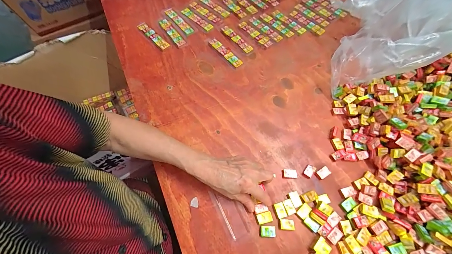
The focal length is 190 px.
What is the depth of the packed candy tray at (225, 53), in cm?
50.9
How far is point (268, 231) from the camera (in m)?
0.331
